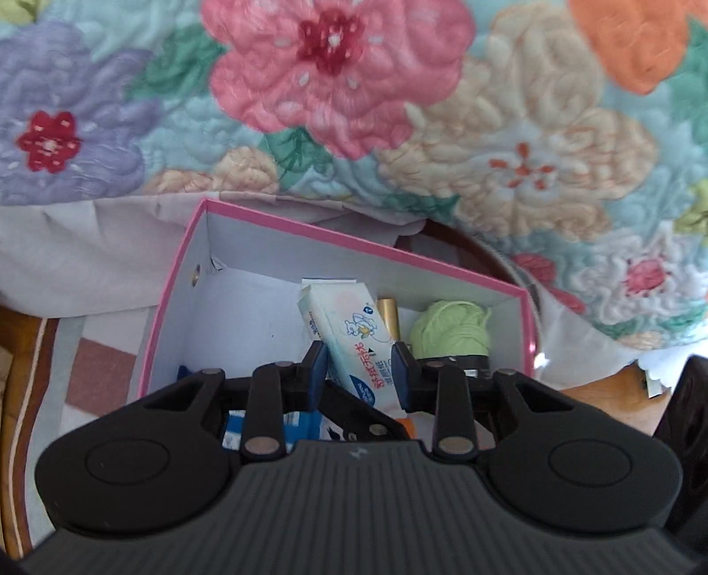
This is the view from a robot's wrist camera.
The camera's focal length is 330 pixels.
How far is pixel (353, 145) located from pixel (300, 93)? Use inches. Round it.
2 in
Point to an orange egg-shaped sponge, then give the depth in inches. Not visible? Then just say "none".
none
